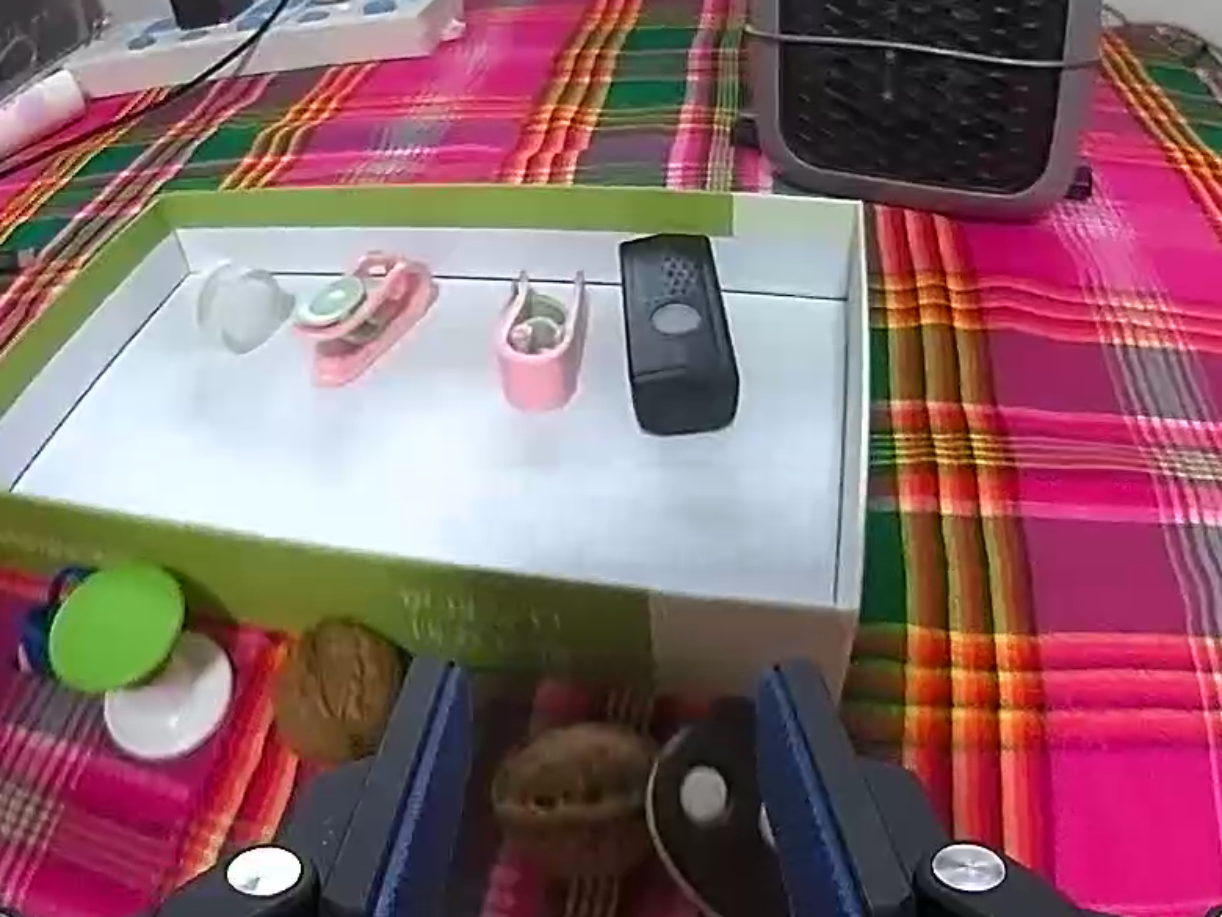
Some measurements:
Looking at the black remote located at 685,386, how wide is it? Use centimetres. 2.6
